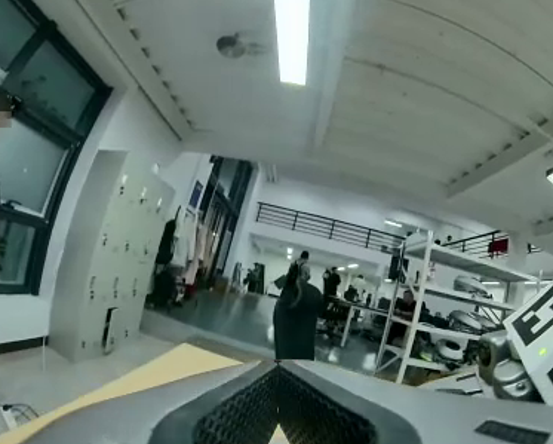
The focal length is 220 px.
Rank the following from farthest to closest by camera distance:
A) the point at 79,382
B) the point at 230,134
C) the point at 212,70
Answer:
the point at 230,134
the point at 212,70
the point at 79,382

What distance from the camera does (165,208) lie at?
7.766 ft

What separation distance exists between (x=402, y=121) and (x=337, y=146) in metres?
0.870

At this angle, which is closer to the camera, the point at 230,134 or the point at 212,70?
the point at 212,70

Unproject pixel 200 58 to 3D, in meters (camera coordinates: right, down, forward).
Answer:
(-0.694, -1.550, 1.861)

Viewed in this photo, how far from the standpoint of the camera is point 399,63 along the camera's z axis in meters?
1.438

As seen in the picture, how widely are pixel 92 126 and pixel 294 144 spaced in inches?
91.03

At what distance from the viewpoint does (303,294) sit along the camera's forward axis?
114.2cm

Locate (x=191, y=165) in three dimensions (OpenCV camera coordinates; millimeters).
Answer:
(-1355, -931, 3513)

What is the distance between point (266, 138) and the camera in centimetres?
296.6

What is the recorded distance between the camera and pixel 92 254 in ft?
4.860

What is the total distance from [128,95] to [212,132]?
1.285 metres

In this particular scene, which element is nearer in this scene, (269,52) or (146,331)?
(269,52)

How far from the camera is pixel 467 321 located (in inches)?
75.87

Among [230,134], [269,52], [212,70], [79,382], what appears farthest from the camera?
[230,134]

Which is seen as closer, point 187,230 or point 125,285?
point 125,285

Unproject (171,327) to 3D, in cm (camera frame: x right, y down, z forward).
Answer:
(-135.6, 132.2, 251.9)

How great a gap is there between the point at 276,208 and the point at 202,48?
344.5 cm

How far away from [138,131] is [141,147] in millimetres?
188

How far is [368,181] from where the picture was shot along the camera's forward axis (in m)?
2.854

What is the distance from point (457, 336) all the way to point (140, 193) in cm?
342.1

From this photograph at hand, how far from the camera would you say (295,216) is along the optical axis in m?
4.834

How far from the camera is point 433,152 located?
2.201 m
